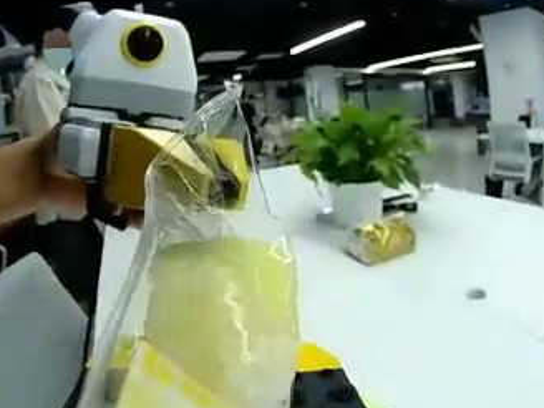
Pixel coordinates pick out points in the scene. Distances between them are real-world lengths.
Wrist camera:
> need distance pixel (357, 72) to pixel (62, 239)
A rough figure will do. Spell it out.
four hundred ninety-one centimetres
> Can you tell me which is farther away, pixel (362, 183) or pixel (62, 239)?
pixel (62, 239)
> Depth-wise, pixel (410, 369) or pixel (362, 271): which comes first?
pixel (410, 369)
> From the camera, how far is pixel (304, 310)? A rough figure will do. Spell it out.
fifty-six centimetres
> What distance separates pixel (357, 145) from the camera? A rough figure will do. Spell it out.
eighty-one centimetres
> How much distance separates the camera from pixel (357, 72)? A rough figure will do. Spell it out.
five hundred centimetres
